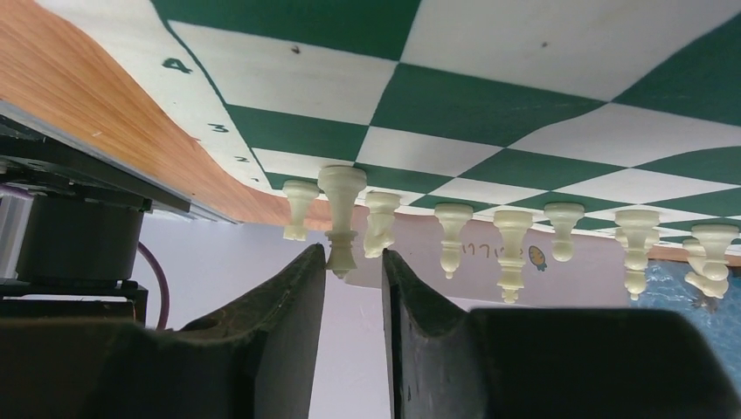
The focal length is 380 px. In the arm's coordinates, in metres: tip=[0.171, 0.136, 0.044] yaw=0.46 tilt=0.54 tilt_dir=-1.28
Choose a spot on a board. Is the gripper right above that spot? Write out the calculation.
Board: at (502, 104)
Where the gripper would land: (351, 252)
Offset right in the image ~ 0.031 m
Offset up in the image ~ 0.079 m
Image right, in the arm's axes = (cos(yaw), sin(yaw)) = (cos(0.46), sin(0.46)) = (0.896, 0.444)
Image up, in the arm's axes = (-sin(yaw), cos(yaw)) = (-0.444, 0.896)
Move = offset right * image right + offset up * image up = 0.031 * (0.896, 0.444) + 0.079 * (-0.444, 0.896) = (-0.007, 0.085) m
Target = tip + move = (0.171, 0.136) + (-0.007, 0.085) = (0.164, 0.221) m
Length of the move = sqrt((-0.007)**2 + 0.085**2) = 0.085 m
Lined up (within 0.02 m)? 0.085 >= 0.02, so no
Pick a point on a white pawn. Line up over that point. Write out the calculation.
White pawn: at (453, 214)
Where the gripper would land: (351, 252)
Offset right in the image ~ 0.047 m
Offset up in the image ~ -0.037 m, after correcting for the viewing angle (in raw pixels, the point is above the landing spot)
Image right, in the arm's axes = (cos(yaw), sin(yaw)) = (cos(0.46), sin(0.46)) = (0.896, 0.444)
Image up, in the arm's axes = (-sin(yaw), cos(yaw)) = (-0.444, 0.896)
Move = offset right * image right + offset up * image up = 0.047 * (0.896, 0.444) + (-0.037) * (-0.444, 0.896) = (0.059, -0.012) m
Target = tip + move = (0.171, 0.136) + (0.059, -0.012) = (0.230, 0.124) m
Length of the move = sqrt(0.059**2 + (-0.012)**2) = 0.060 m
Already lined up (within 0.02 m)? 0.060 >= 0.02, so no
